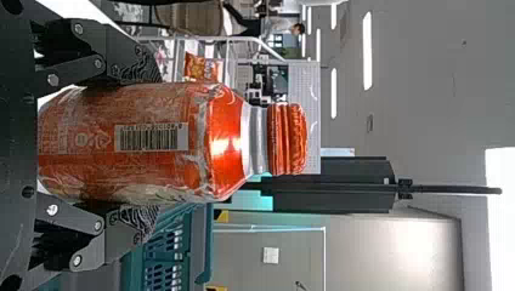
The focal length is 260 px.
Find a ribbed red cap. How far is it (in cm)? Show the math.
Position in the image: (288, 140)
Edges: (287, 103), (287, 173)
Size in the image = 173 - 103 = 70 px
Real size ~ 3.8 cm
Distance from the camera = focal length * real size / size in the image = 260 * 3.8 / 70 = 14.1 cm
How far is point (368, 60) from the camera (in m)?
4.286
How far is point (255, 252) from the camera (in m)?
2.221
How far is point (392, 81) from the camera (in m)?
3.489
